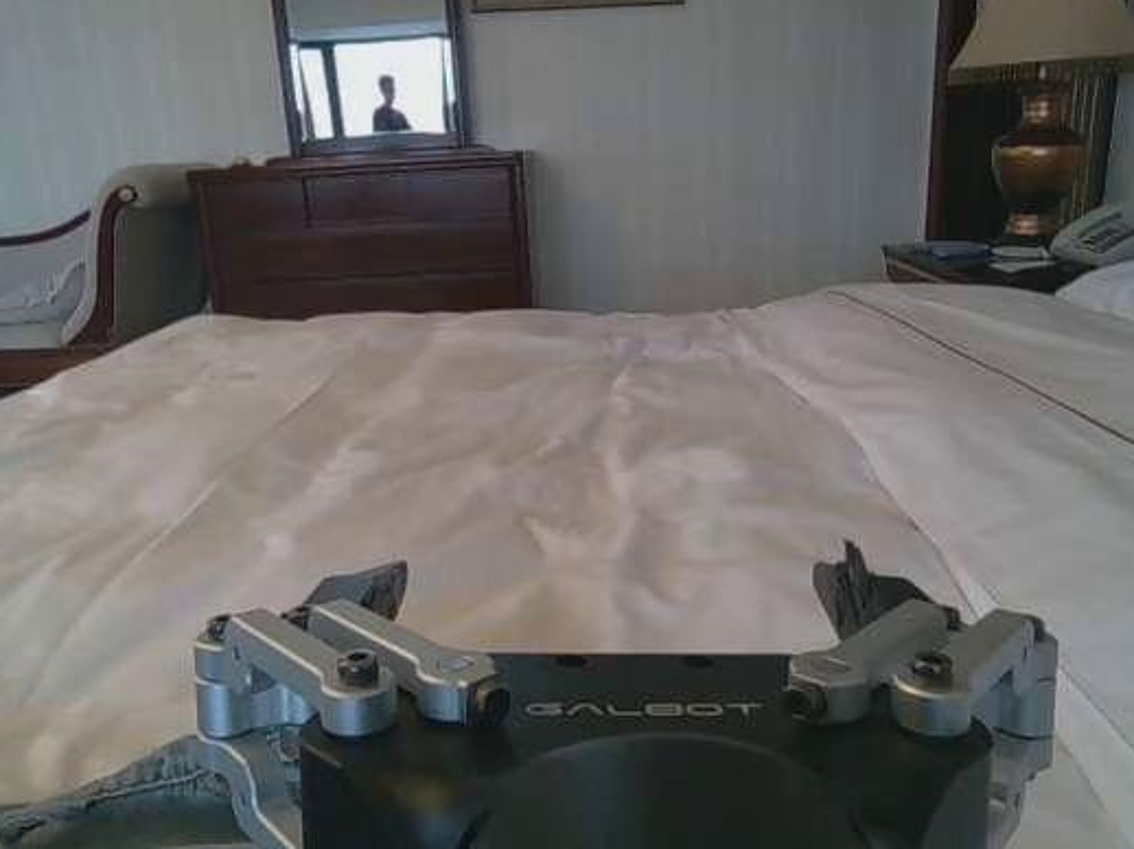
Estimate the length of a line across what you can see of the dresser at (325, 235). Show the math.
Real size ~ 113.5 cm
Edges: (205, 241), (526, 226)
Size in pixels = sqrt((526 - 205)**2 + (241 - 226)**2) = 321 px
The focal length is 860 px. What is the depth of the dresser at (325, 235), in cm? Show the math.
Distance = focal length * real size / size in pixels = 860 * 113.5 / 321 = 304.1 cm
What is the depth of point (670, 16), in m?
3.235
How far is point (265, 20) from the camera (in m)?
3.252
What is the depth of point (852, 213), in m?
3.420
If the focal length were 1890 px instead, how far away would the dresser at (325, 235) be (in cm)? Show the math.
Distance = focal length * real size / size in pixels = 1890 * 113.5 / 321 = 668.3 cm
